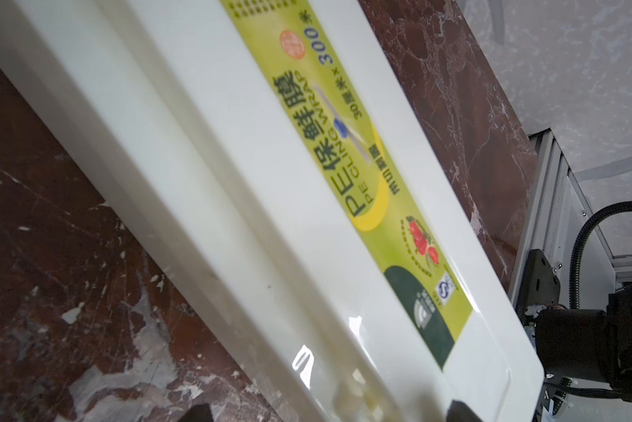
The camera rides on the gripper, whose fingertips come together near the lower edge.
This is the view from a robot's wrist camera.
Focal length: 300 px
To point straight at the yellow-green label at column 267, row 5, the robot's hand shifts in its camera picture up.
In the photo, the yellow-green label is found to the left of the gripper.
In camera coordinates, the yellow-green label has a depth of 8.5 cm.
